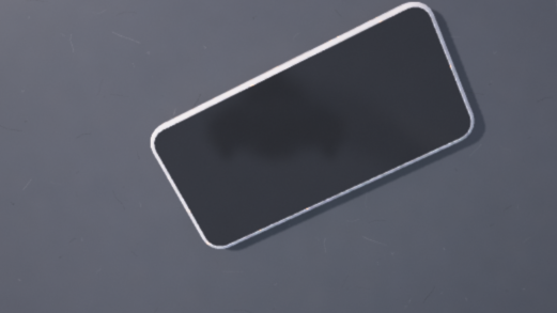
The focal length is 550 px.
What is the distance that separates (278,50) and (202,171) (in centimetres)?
6.6

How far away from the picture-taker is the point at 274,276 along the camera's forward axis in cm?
28.2

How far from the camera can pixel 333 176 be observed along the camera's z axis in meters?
0.26

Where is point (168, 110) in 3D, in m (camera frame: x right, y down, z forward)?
(-0.052, -0.022, 0.259)

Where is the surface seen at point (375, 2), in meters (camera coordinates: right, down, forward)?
(0.043, -0.069, 0.247)

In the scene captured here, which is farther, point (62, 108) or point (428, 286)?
point (428, 286)

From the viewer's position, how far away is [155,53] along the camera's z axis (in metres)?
0.25

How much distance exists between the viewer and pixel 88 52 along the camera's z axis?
0.25 meters

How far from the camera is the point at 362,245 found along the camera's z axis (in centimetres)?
27.8

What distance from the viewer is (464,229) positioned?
276 millimetres

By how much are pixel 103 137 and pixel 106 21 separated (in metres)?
0.05

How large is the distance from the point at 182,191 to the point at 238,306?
71mm

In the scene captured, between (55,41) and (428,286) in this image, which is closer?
(55,41)

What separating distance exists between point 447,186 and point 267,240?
0.305ft

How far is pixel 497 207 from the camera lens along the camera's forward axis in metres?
0.27

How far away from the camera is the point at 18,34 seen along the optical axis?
0.25 metres
